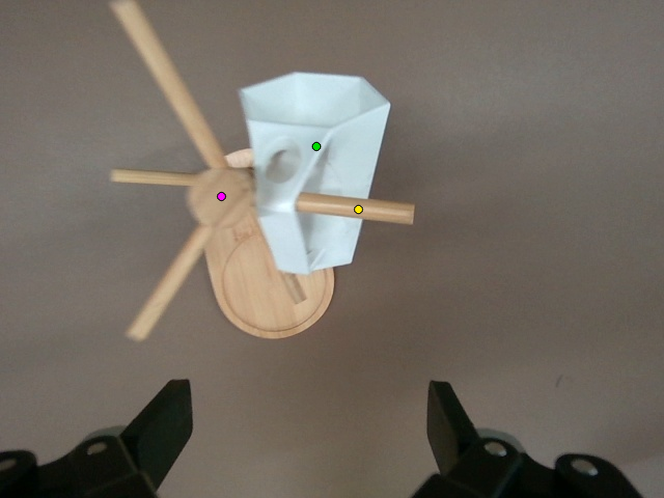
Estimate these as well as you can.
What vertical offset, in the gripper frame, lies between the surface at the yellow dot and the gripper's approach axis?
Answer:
Up: 0.080 metres
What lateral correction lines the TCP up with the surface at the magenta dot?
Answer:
Left: 0.037 metres
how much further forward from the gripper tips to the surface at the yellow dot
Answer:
Roughly 0.037 metres
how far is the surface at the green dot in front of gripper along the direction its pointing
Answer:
Roughly 0.042 metres
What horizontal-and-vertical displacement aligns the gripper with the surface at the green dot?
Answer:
Right: 0.001 metres, up: 0.111 metres
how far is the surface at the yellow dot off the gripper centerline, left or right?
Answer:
Right: 0.021 metres
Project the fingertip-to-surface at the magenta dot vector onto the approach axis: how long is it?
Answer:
Roughly 0.010 metres
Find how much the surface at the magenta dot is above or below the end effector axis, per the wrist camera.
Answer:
Up: 0.085 metres
